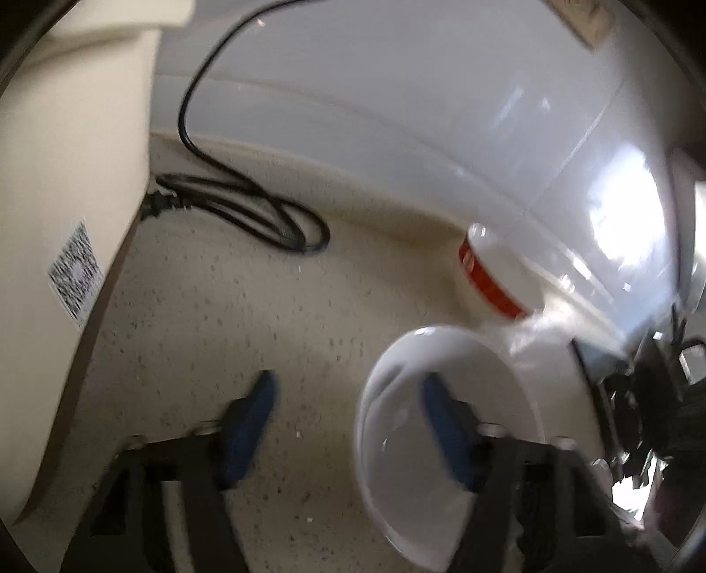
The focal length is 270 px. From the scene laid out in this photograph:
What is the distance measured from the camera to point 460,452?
0.234 feet

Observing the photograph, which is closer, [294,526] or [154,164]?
[294,526]

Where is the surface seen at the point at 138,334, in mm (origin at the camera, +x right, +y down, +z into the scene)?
(-112, 17, 113)

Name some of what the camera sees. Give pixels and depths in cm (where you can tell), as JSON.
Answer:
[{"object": "white bowl", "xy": [446, 480]}, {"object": "speckled bench", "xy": [212, 308], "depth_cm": 14.2}, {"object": "cream appliance", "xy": [66, 211]}]

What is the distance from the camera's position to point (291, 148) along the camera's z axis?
0.200 m

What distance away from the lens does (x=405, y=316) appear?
0.666ft

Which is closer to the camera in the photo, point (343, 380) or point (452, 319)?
point (343, 380)

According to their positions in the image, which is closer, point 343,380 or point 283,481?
point 283,481

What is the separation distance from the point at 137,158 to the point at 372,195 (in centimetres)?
19.2

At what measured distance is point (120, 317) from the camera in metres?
0.112

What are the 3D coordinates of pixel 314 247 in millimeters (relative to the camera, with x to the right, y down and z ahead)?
(-25, -42, 201)

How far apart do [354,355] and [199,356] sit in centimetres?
9.0

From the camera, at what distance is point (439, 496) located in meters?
0.122

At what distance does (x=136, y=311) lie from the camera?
119 mm

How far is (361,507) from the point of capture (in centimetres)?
10.9

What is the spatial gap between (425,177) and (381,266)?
3.81 inches

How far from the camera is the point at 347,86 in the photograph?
0.160m

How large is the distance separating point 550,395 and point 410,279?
8.45 inches
